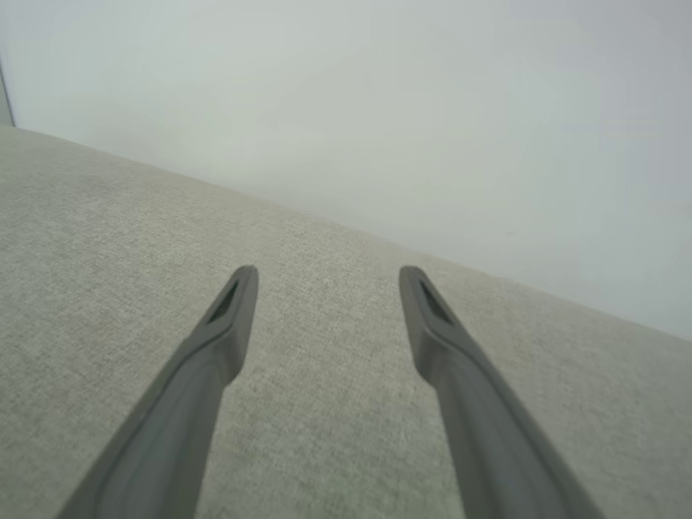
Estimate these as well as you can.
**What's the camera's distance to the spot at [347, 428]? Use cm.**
The camera is 13.4 cm from the spot at [347, 428].

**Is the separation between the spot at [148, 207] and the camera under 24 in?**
yes

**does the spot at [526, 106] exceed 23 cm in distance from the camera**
yes

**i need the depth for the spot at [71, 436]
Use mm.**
The depth is 109 mm.

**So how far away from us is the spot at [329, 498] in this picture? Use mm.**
Around 111 mm.

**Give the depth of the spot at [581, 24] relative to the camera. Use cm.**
Its depth is about 35.1 cm.

